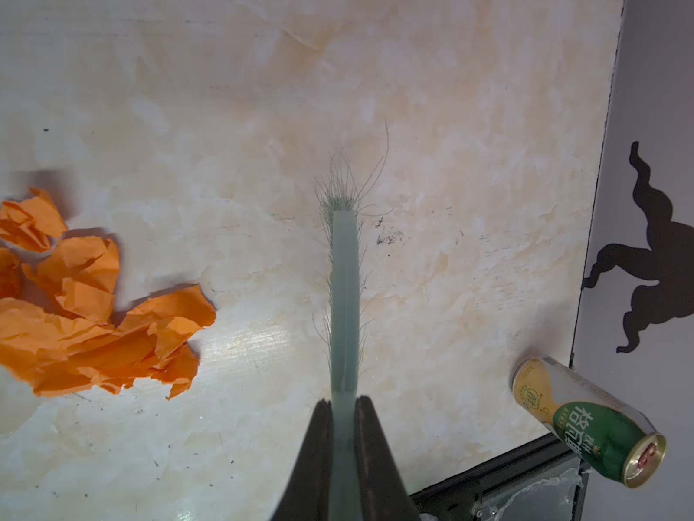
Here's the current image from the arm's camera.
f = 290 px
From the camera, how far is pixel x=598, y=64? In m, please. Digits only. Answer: 0.288
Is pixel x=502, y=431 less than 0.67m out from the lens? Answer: Yes
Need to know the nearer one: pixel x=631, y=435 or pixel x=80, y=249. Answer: pixel x=80, y=249
